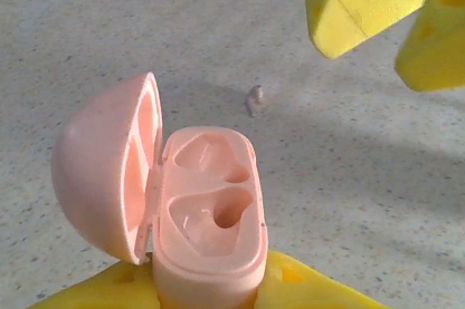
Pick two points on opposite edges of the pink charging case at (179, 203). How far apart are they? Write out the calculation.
Physical size ≈ 4.4 cm
Edges: (86, 104), (258, 287)
Apparent size = √((258 - 86)² + (287 - 104)²) = 251 px
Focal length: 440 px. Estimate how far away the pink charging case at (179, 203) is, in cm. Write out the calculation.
Depth = focal length · physical size / apparent size = 440 · 4.4 / 251 = 7.7 cm
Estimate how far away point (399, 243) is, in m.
0.321
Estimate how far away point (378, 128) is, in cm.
40.7
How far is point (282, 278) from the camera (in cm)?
7.6
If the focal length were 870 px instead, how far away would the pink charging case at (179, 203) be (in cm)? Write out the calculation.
Depth = focal length · physical size / apparent size = 870 · 4.4 / 251 = 15.3 cm
